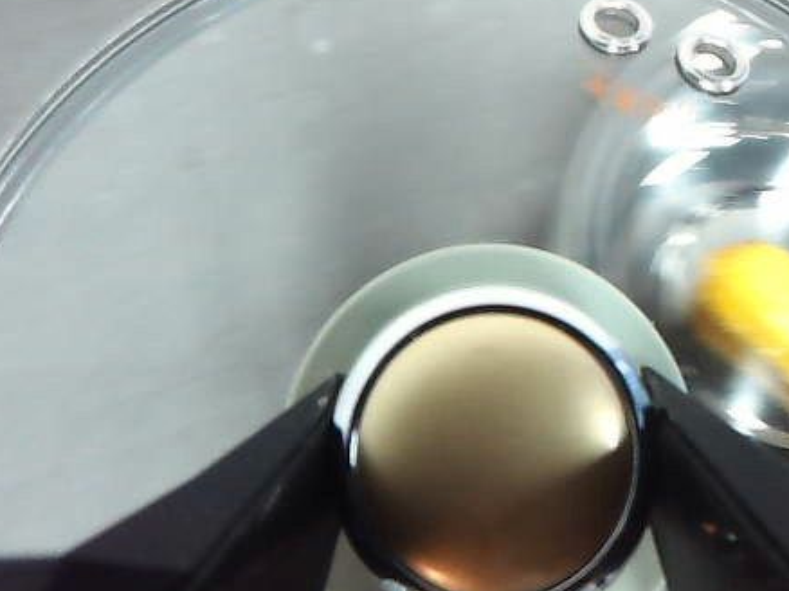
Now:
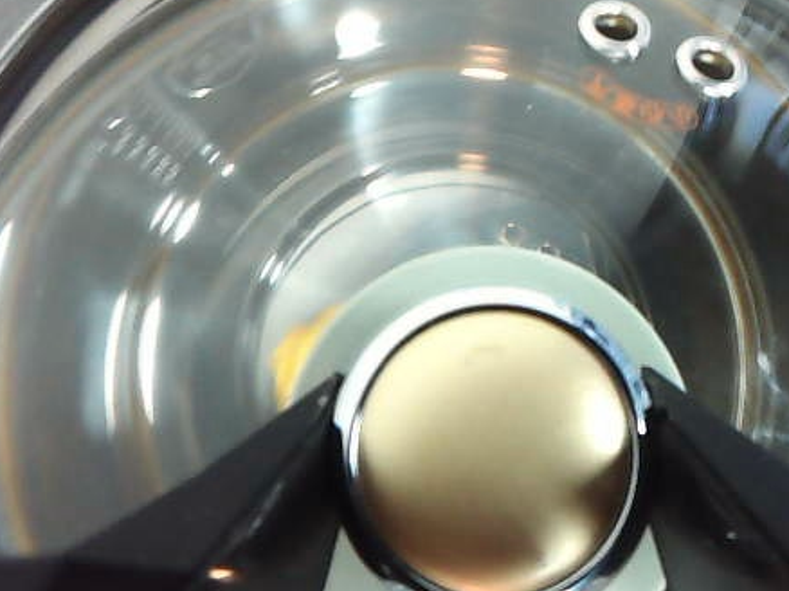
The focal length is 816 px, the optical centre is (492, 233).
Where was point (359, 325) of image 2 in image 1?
moved
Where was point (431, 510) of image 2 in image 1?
moved
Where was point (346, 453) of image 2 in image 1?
moved
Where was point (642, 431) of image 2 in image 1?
moved
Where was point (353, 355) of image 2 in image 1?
moved
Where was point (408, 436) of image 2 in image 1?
moved
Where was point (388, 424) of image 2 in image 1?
moved
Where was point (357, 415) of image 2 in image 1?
moved
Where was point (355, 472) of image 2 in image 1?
moved
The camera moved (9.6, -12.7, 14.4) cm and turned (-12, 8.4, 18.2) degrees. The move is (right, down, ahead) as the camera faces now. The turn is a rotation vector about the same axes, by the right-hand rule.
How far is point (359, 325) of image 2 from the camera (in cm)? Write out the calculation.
Same point in image 1: it moved, so can't triangulate
Depth by eye ≈ 12.0 cm
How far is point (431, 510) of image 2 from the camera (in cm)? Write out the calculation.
Same point in image 1: it moved, so can't triangulate
Depth by eye ≈ 10.4 cm
